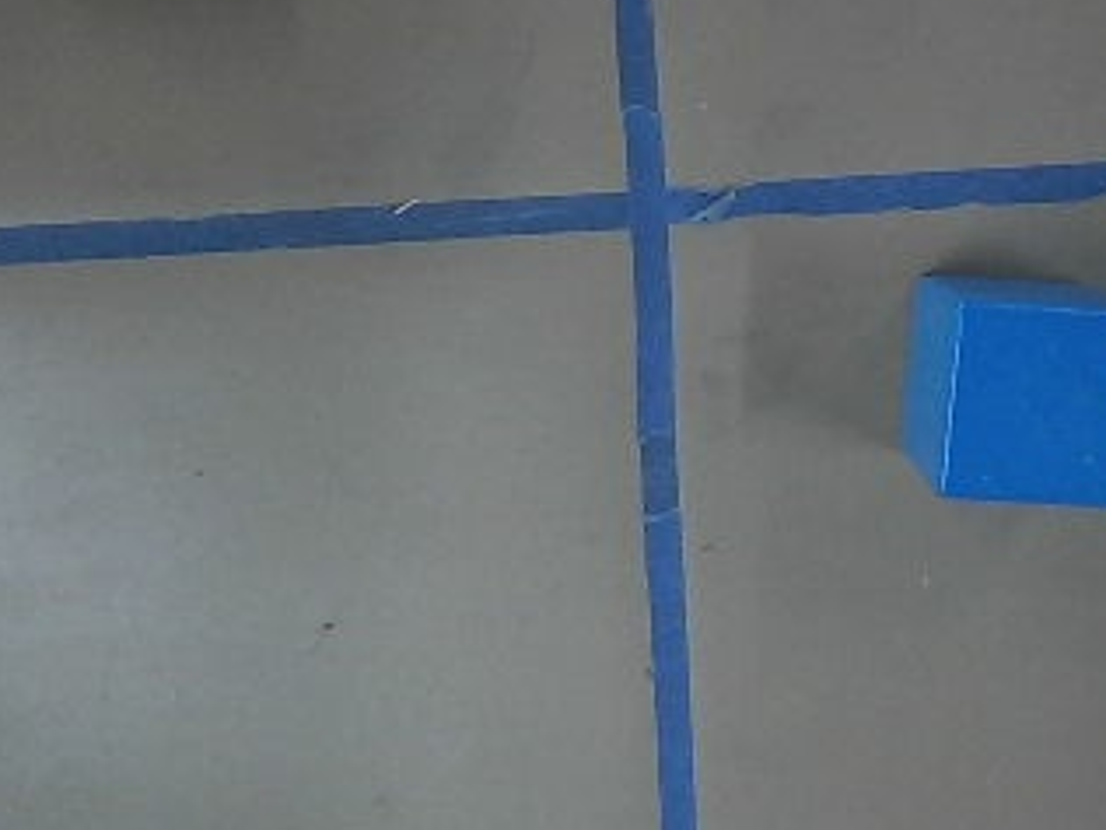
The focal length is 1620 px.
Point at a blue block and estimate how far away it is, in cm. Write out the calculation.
Pixel: (1027, 372)
Edge pixels: (1018, 503), (1037, 284)
Apparent span = sqrt((1037 - 1018)^2 + (503 - 284)^2) = 220 px
Actual span: about 5.4 cm
Depth = focal length * actual span / apparent span = 1620 * 5.4 / 220 = 39.8 cm
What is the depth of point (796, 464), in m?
0.441
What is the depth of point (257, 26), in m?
0.417
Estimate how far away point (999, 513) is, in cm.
44.5
